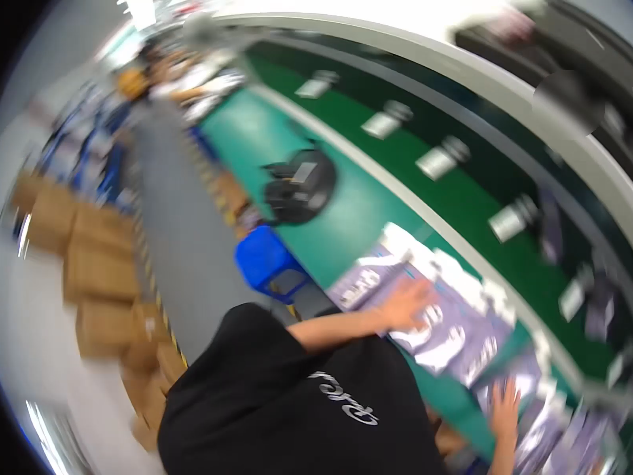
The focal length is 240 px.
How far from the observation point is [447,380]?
462 mm

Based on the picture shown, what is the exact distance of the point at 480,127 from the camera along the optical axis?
0.685 metres

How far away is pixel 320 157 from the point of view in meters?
0.801

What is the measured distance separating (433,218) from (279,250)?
0.813 metres

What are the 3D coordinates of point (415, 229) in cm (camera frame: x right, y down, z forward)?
(27.8, -2.4, 64.4)

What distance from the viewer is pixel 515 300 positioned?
471 millimetres

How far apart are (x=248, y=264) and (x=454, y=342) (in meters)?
1.029

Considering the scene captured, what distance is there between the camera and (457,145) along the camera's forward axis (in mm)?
628

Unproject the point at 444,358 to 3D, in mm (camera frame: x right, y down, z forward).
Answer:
(299, 295, 475)

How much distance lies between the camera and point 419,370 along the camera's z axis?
19.25 inches

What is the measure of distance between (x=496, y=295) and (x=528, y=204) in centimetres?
30.7

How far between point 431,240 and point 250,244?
922mm

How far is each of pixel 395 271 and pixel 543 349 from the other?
0.494 m

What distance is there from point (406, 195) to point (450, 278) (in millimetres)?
272

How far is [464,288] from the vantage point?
0.533 metres

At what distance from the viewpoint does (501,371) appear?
399 mm

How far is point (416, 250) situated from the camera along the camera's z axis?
1.981ft

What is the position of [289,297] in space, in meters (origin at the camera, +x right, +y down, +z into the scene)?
(-0.176, 0.379, 1.517)

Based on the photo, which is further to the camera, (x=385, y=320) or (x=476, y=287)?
(x=476, y=287)
